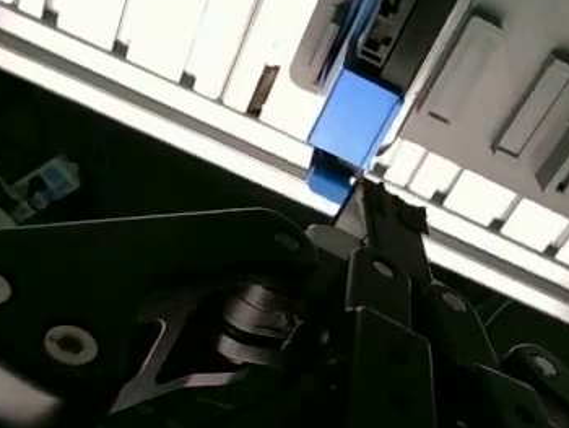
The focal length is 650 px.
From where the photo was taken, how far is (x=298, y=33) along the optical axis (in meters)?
0.352

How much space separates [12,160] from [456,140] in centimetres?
118.1

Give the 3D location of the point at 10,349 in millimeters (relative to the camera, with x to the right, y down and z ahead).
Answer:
(-29, 15, 70)

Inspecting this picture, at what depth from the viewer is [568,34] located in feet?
1.056

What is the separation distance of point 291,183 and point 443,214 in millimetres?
93

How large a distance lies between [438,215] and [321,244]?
10.39 inches

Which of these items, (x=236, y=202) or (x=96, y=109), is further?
(x=236, y=202)

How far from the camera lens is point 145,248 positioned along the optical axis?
0.317 ft

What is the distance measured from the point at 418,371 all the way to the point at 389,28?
0.128 meters

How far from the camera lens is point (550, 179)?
33.6 centimetres

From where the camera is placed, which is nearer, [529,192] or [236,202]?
[529,192]

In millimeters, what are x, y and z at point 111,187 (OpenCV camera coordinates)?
(-352, -51, 1346)

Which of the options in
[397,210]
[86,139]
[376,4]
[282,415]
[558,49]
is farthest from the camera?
[86,139]

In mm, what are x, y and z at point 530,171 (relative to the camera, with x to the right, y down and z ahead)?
(138, -24, 354)

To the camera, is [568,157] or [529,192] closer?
[568,157]

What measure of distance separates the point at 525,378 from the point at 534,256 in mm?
298

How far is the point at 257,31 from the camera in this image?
352mm

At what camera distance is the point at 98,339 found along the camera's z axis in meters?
0.077

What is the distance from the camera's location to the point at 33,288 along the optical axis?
0.079 meters

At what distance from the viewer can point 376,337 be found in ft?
0.305

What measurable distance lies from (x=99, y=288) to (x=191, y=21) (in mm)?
293

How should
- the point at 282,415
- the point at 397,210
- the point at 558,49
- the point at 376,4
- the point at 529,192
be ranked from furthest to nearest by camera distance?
the point at 529,192, the point at 558,49, the point at 376,4, the point at 397,210, the point at 282,415

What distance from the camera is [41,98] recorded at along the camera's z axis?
1.282 metres
